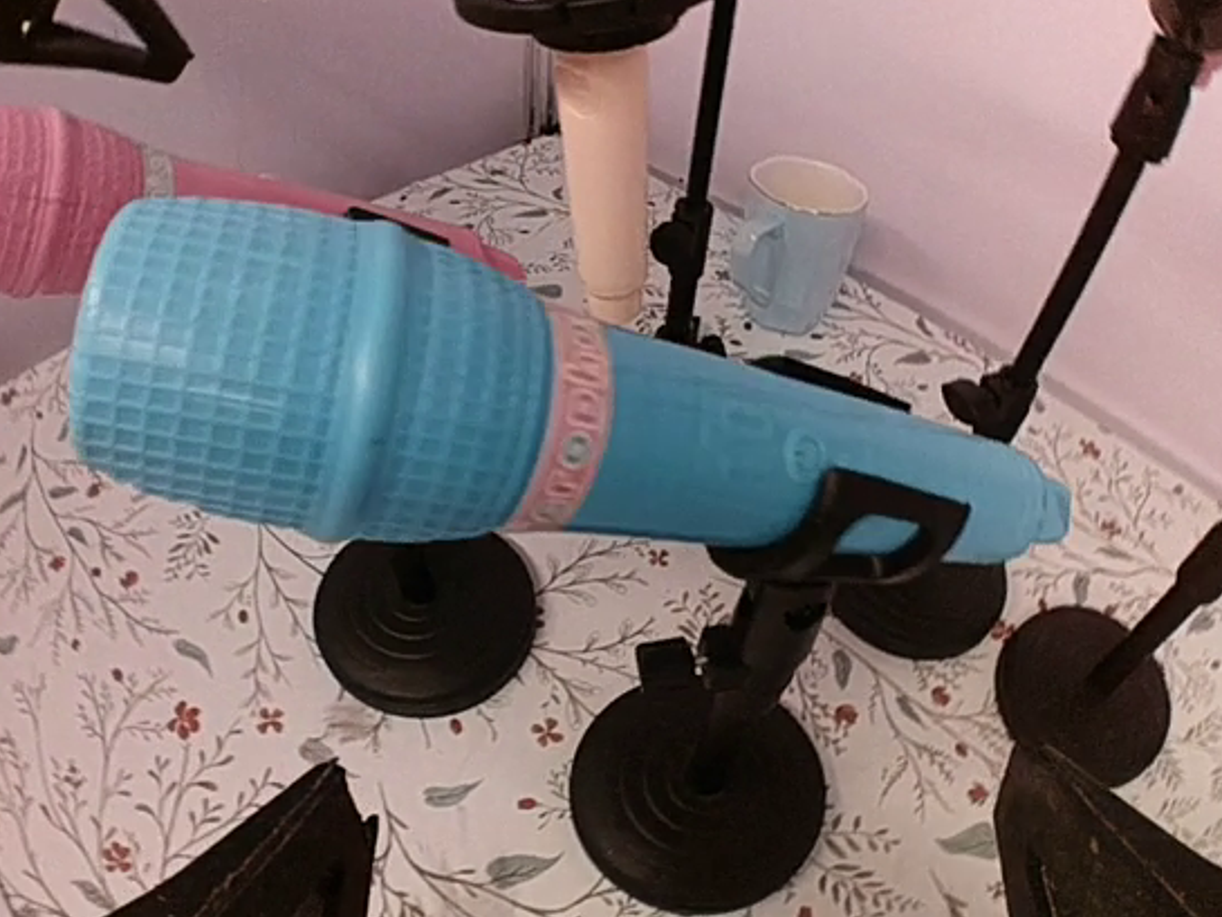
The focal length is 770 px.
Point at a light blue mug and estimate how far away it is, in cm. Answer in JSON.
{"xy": [792, 254], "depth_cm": 49.4}
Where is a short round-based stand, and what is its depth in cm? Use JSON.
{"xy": [424, 626], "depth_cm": 33.8}
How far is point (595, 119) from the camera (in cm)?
25.9
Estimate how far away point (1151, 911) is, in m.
0.053
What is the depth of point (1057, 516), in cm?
18.8
